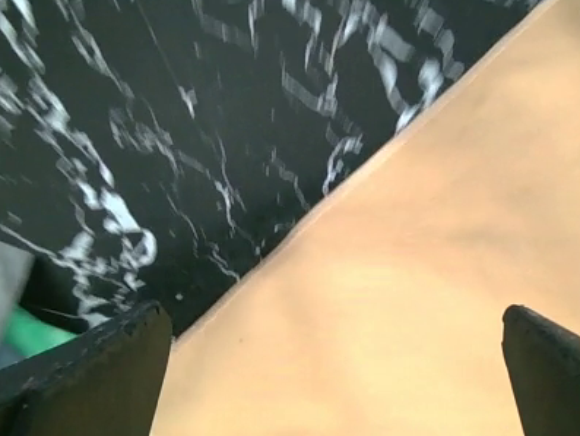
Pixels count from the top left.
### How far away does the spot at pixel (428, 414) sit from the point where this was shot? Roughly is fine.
About 0.33 m from the camera.

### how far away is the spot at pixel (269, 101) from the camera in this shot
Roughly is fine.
Depth: 0.38 m.

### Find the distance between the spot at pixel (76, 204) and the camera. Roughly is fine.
The spot at pixel (76, 204) sits about 0.36 m away.

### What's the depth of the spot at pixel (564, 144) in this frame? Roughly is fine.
It's 0.37 m away.

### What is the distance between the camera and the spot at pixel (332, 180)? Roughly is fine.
Roughly 0.36 m from the viewpoint.

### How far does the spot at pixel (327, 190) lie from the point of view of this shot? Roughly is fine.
0.36 m, roughly.

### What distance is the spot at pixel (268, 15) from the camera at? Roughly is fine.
Maybe 0.39 m.

